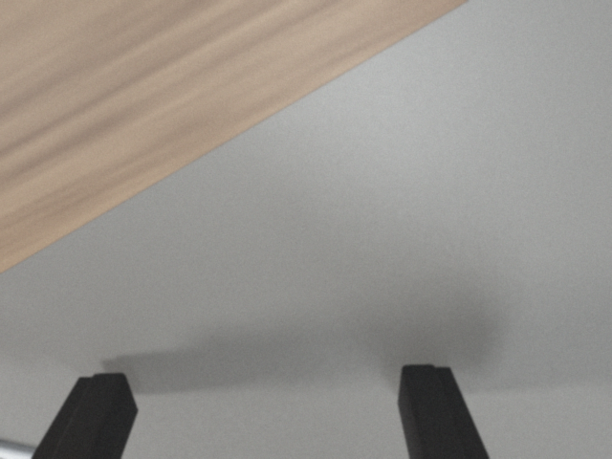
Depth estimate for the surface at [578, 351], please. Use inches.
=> 3.9 inches
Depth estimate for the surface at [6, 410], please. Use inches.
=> 4.7 inches
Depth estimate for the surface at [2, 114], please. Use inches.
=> 2.9 inches
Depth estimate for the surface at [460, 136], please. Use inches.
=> 2.9 inches
